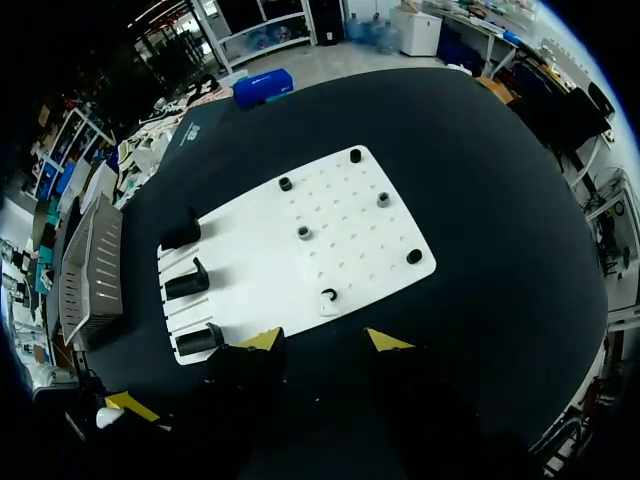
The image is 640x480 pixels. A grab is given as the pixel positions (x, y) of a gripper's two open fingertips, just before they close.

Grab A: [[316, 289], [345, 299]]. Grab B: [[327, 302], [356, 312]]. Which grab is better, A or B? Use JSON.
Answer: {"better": "A", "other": "finger_hits_object"}

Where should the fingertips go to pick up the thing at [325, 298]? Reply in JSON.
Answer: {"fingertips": [[310, 286], [350, 303]]}

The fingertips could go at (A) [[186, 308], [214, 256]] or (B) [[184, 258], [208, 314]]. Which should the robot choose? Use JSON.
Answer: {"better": "B", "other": "slips"}

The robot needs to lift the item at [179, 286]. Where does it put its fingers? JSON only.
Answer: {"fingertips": [[191, 266], [199, 303]]}

